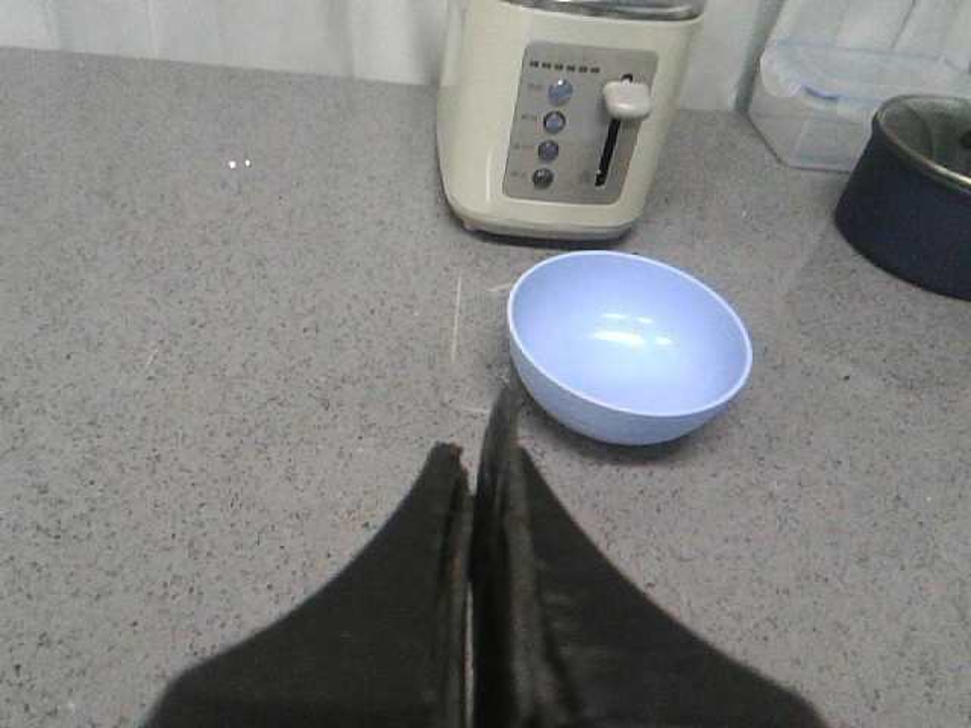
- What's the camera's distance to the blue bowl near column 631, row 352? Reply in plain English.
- The range from the camera to the blue bowl near column 631, row 352 is 45 centimetres.
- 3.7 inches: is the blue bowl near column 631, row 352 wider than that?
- yep
